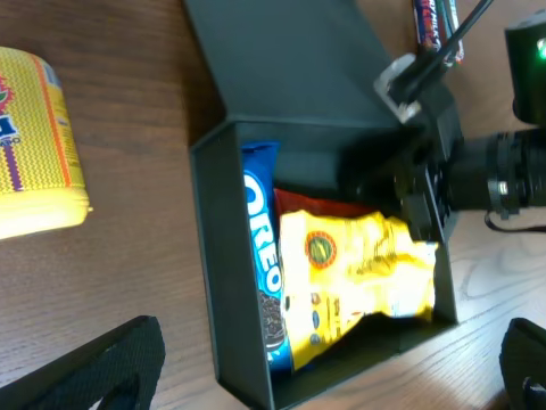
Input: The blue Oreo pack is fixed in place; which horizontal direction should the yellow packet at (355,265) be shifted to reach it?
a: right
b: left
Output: b: left
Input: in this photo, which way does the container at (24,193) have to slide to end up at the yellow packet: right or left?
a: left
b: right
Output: b: right
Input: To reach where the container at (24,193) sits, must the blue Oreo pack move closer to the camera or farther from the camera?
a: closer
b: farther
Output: a: closer
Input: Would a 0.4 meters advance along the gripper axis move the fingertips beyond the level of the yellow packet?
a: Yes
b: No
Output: a: Yes
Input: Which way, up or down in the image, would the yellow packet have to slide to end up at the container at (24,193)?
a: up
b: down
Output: a: up
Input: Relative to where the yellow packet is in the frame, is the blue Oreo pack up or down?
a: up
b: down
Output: a: up
